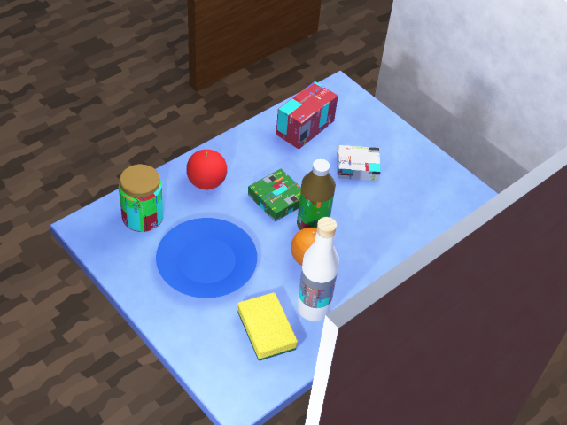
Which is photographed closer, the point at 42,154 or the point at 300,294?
the point at 300,294

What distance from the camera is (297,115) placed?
5.781 feet

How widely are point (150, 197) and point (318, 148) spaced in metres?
0.410

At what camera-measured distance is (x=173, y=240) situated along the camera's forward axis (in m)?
1.614

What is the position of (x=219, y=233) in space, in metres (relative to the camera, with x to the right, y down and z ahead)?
(-0.120, 0.039, 1.636)

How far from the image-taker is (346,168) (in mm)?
1739

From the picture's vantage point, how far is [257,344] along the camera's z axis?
4.795 ft

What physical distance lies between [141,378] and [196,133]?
0.998 meters

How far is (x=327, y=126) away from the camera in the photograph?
6.079 feet

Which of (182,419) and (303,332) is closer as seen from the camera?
(303,332)

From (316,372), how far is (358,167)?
80.9 cm

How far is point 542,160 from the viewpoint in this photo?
1.842m

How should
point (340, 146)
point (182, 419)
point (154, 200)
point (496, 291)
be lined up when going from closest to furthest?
point (496, 291) < point (154, 200) < point (340, 146) < point (182, 419)

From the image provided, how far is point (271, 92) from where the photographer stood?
10.766 ft

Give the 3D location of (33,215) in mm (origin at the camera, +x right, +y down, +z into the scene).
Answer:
(-809, 10, 2821)

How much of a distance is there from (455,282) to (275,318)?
0.494 metres

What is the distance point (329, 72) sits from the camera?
3.380 metres

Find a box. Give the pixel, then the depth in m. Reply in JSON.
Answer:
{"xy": [275, 194], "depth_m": 1.685}

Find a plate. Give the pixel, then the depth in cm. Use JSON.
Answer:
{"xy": [206, 258], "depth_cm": 160.2}
